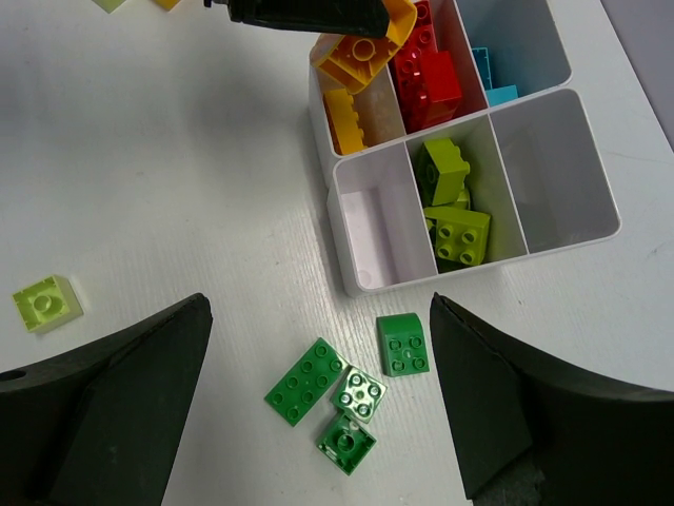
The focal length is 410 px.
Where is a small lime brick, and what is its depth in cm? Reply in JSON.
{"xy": [47, 305], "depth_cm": 30.4}
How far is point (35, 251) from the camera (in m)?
0.33
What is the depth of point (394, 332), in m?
0.32
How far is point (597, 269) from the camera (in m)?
0.37
